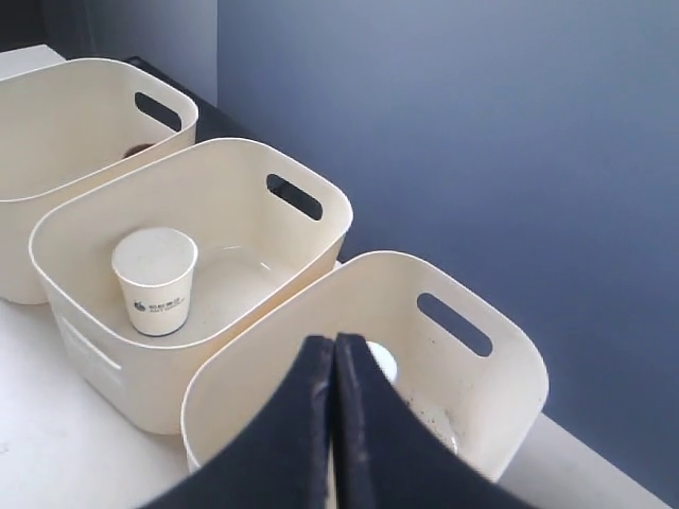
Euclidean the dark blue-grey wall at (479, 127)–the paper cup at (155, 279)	502 mm
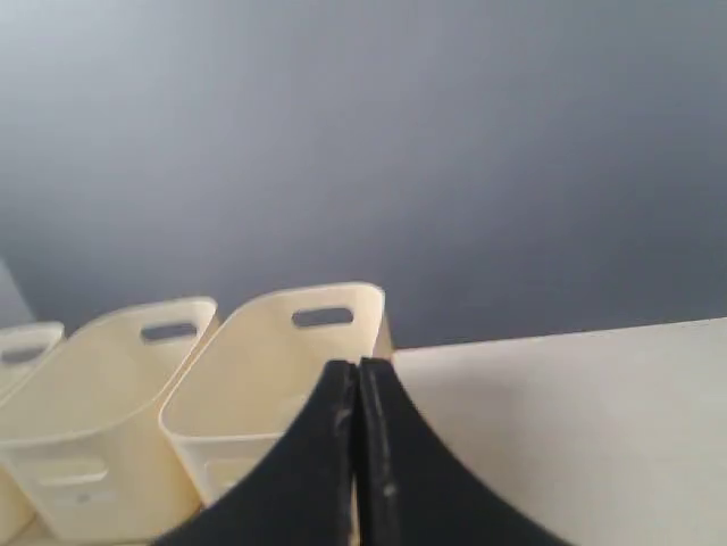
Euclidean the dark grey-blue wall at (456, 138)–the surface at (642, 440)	511 mm
